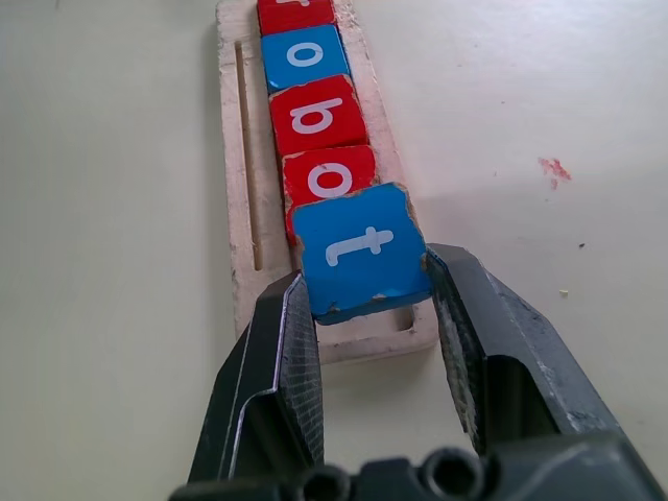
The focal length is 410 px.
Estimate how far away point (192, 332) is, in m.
0.122
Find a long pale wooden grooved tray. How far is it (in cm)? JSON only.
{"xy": [263, 260], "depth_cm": 12.5}
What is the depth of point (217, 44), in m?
0.173
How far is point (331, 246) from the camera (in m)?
0.101
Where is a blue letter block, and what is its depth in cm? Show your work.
Pixel: (360, 239)
Opposite edges: (303, 267), (422, 237)
Size in pixels = √((422 - 303)² + (267 - 237)²) = 123 px
Physical size ≈ 3.0 cm
Depth = focal length · physical size / size in pixels = 410 · 3.0 / 123 = 10.0 cm
